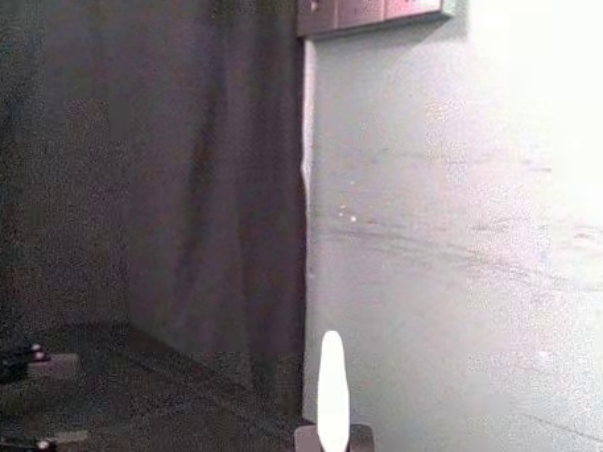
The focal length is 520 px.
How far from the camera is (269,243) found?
0.91 meters

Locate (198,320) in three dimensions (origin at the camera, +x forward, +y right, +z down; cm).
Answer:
(91.1, -18.2, 16.8)

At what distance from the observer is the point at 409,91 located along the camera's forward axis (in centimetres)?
78.2

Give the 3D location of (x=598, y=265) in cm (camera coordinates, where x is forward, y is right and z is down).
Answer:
(62.5, 35.9, 4.8)

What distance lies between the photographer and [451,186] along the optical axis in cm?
74.7

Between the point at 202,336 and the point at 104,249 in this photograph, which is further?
the point at 202,336

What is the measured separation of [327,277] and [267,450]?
17.95 inches

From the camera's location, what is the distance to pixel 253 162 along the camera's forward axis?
0.89m

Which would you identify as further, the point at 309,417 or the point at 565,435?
the point at 309,417

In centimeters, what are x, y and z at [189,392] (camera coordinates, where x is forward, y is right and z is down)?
(61.1, -13.4, 19.9)

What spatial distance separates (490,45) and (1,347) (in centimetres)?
80.4

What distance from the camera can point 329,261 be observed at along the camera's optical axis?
91.6 centimetres

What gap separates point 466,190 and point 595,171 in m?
0.16

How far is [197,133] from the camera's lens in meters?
0.86

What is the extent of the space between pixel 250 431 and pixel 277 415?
1.66 inches

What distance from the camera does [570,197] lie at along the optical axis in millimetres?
641

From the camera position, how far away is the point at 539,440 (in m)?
0.69

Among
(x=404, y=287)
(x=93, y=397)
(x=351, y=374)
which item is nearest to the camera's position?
(x=93, y=397)

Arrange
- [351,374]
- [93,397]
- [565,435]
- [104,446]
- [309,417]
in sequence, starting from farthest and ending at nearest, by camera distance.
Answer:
1. [309,417]
2. [351,374]
3. [565,435]
4. [93,397]
5. [104,446]

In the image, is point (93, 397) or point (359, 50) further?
point (359, 50)

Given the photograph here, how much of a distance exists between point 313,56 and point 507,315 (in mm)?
526

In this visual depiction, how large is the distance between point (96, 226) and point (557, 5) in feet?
2.34

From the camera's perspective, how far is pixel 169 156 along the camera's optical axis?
85.2 cm
